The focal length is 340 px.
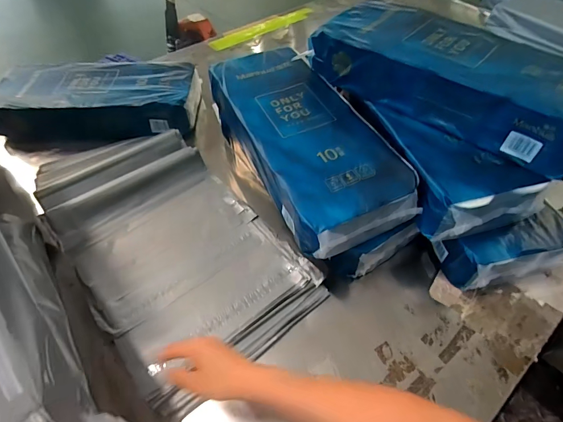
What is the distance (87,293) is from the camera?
677mm

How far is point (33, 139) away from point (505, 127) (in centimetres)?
110.6

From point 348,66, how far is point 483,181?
0.346 metres

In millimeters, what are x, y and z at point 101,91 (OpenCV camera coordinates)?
(-483, -322, 917)

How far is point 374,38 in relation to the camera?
67.5cm

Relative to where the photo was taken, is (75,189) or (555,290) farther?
(75,189)

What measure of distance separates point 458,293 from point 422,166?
273 mm

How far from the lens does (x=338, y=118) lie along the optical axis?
685 millimetres

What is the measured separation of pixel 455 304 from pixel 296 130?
45.5cm

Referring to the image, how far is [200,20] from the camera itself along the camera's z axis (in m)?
1.999

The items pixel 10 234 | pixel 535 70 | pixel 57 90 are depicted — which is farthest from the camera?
pixel 57 90

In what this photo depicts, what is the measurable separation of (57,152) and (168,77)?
37.0 cm

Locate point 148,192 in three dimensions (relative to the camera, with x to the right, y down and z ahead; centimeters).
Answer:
(-31.7, -4.4, 81.6)

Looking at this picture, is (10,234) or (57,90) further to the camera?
(57,90)

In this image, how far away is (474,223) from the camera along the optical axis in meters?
0.582

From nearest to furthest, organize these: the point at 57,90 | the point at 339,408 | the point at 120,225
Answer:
the point at 339,408 → the point at 120,225 → the point at 57,90

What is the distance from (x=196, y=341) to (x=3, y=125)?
893 mm

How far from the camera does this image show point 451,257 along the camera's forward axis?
64.8 centimetres

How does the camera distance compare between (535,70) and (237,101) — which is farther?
(237,101)

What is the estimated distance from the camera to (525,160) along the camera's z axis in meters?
0.578

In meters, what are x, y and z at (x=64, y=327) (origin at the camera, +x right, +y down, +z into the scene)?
(-0.366, 0.196, 0.576)

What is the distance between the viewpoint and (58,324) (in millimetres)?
572

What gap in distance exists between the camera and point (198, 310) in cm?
65.3
